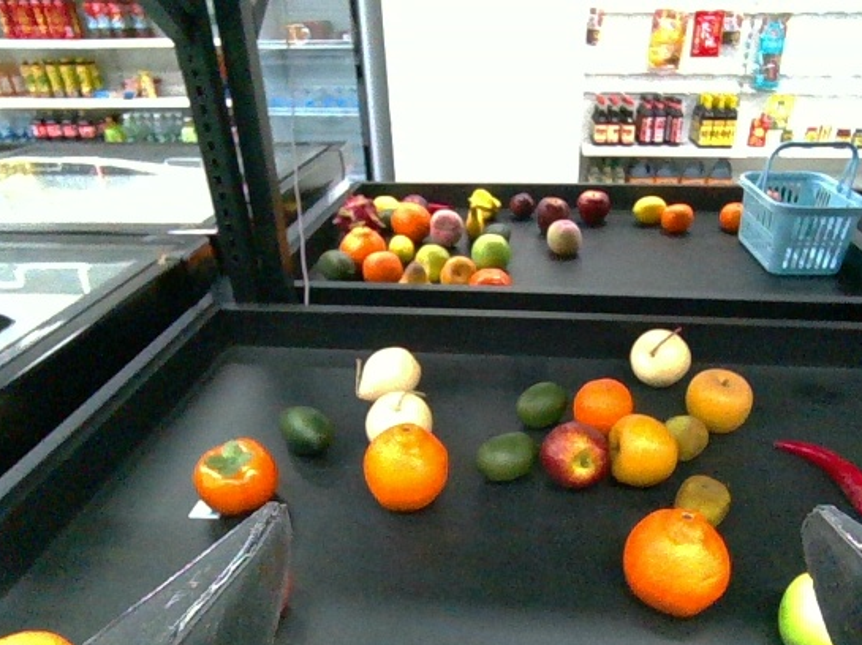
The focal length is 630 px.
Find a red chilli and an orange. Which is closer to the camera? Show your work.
Red chilli: pixel (856, 487), depth ≈ 74.1 cm
Orange: pixel (674, 560), depth ≈ 58.3 cm
Compare the depths: 58.3 < 74.1
Closer to the camera: orange
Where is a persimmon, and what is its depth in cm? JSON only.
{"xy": [236, 476], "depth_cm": 70.2}
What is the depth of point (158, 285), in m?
1.03
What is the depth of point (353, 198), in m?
1.63
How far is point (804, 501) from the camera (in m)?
0.74
